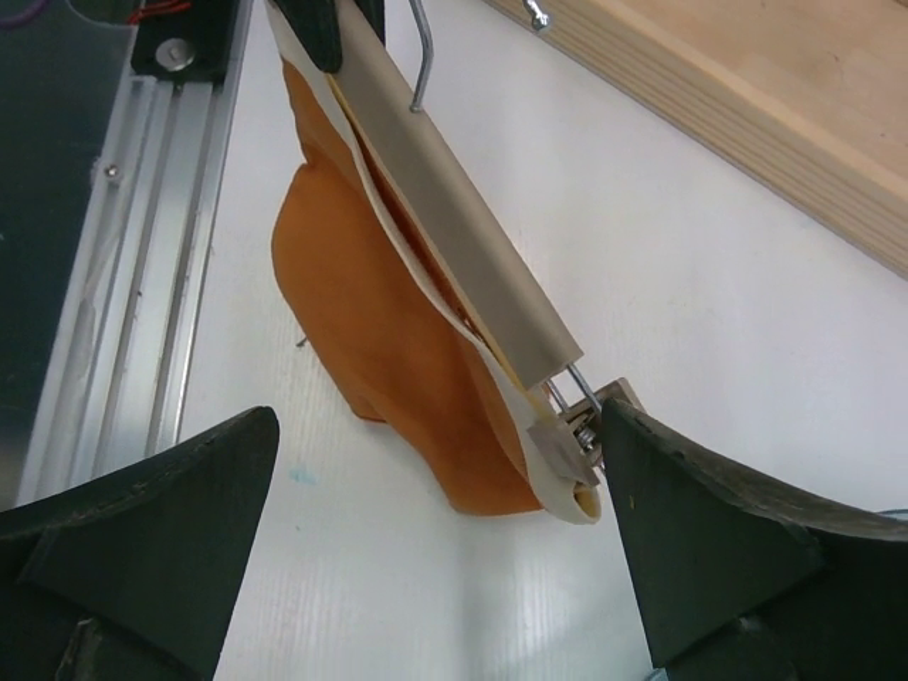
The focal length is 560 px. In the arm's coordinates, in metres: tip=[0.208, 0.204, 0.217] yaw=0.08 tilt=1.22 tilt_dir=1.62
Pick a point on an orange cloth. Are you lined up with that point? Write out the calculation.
Orange cloth: pixel (402, 368)
Spot straight below the gripper: (429, 490)
Offset right in the image ≈ -0.016 m
Offset up in the image ≈ 0.063 m
Image right, in the arm's axes = (cos(yaw), sin(yaw)) = (cos(0.08), sin(0.08)) = (0.997, 0.080)
Image up, in the arm's axes = (-sin(yaw), cos(yaw)) = (-0.080, 0.997)
Move = offset right · image right + offset up · image up = -0.016 · (0.997, 0.080) + 0.063 · (-0.080, 0.997) = (-0.021, 0.062) m
Goal = tip + move = (0.208, 0.204) + (-0.021, 0.062) = (0.187, 0.266) m
Distance to move = √((-0.021)² + 0.062²) = 0.065 m
Lined up (within 0.02 m)? 0.065 ≥ 0.02, so no
